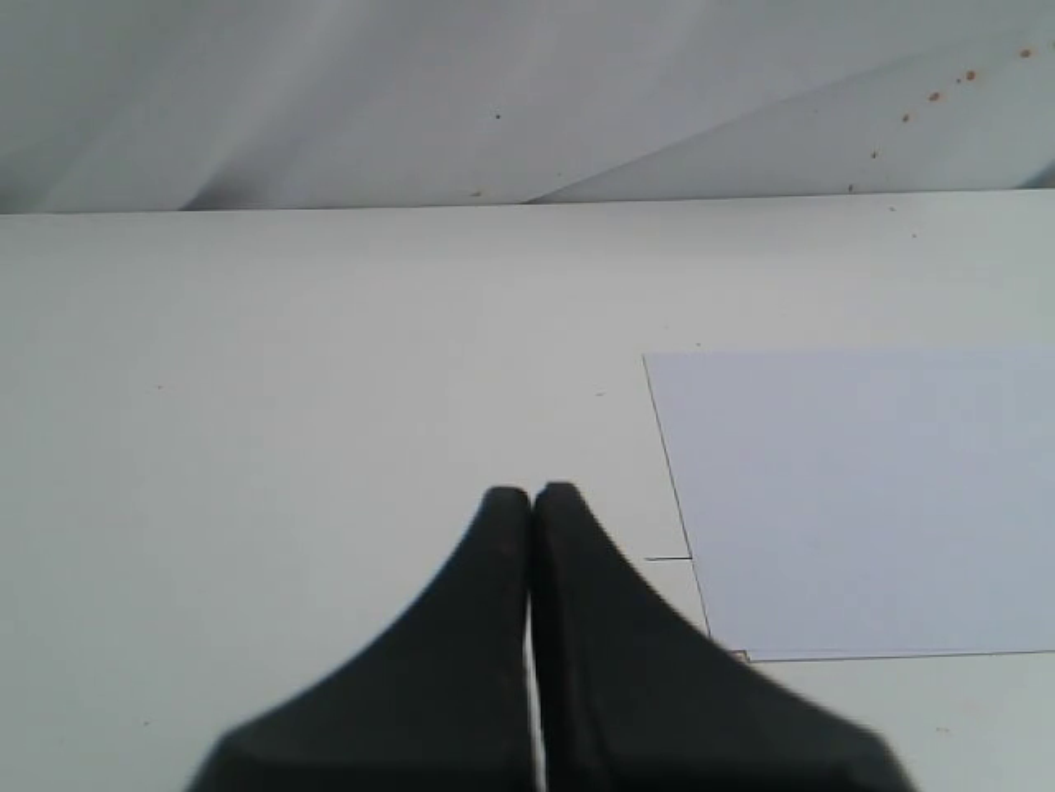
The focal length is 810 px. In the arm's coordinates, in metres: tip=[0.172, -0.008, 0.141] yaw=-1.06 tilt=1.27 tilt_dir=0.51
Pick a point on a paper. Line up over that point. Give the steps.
Paper: pixel (866, 494)
Spot straight below the gripper: below the image
Gap right in the image ≈ 0.162 m
Gap up in the image ≈ 0.195 m
Image right, in the arm's axes = (cos(yaw), sin(yaw)) = (cos(-1.06), sin(-1.06)) = (0.489, -0.872)
Image up, in the arm's axes = (-sin(yaw), cos(yaw)) = (0.872, 0.489)
Move = gap right * image right + gap up * image up = 0.162 * (0.489, -0.872) + 0.195 * (0.872, 0.489) = (0.249, -0.046) m
Target = tip + move = (0.172, -0.008) + (0.249, -0.046) = (0.421, -0.054) m
Distance to move = sqrt(0.249^2 + (-0.046)^2) = 0.253 m
Lined up already (within 0.02 m)? 0.253 >= 0.02, so no
